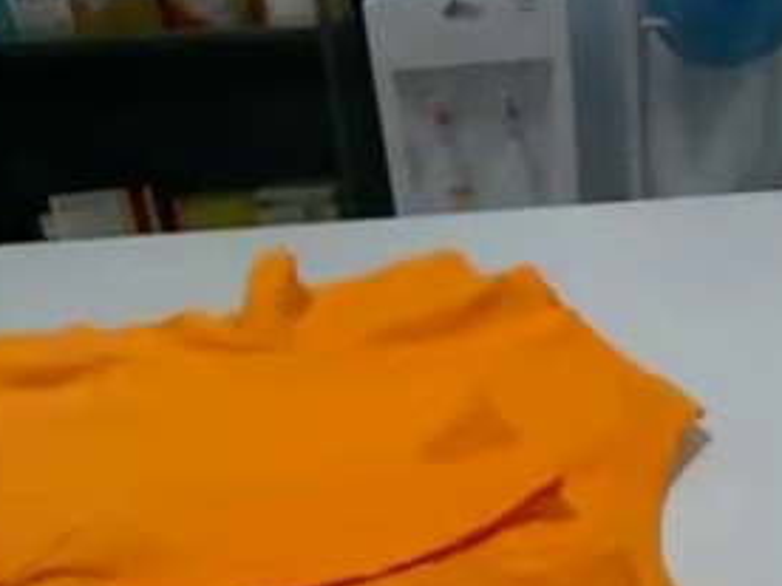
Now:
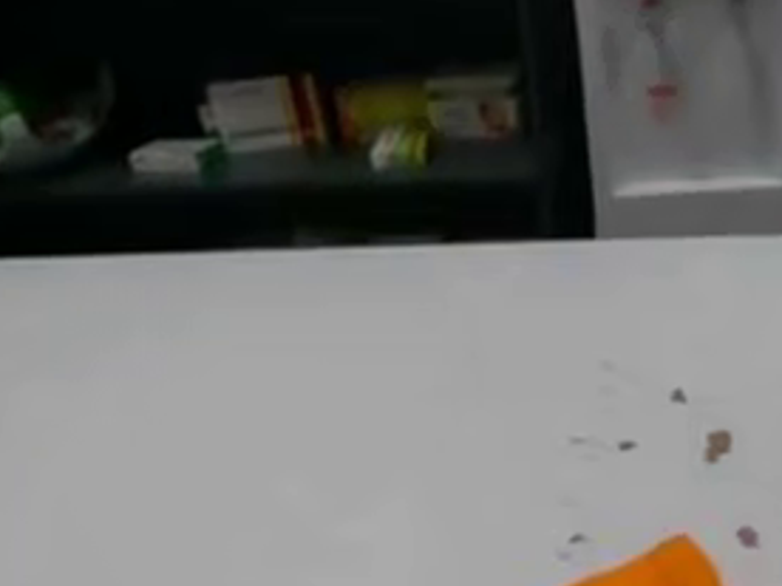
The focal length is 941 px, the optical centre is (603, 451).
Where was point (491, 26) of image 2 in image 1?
[313, 147]
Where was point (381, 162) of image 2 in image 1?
hidden
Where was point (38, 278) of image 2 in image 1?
out of view
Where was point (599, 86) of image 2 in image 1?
[405, 187]
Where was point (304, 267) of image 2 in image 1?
[164, 242]
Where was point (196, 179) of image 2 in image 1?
hidden
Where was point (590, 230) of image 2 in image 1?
hidden
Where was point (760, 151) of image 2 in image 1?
hidden
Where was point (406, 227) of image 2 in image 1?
hidden
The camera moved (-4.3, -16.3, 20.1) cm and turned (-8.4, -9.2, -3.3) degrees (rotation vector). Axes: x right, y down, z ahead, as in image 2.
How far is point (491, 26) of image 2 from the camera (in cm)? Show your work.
In image 1: (313, 147)
Lens distortion: small
With the camera's turn undone = (313, 147) rotated by (8.4, 9.2, 3.3) degrees = (482, -13)
Disparity in y = -13 − 26 = -39 px
Pixels from centre = -13 − 451 = -464 px
Depth = (focal length × move down − pixels from centre × move ahead) ÷ disparity = (941 × (-16.3) − (-464) × 20.1) ÷ (-39) = (-15338.3 − (-9326.4)) ÷ (-39) = -6011.9 ÷ (-39) = 154.2 cm
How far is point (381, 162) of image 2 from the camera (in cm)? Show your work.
In image 1: hidden, so can't triangulate
Depth ≈ 143.5 cm
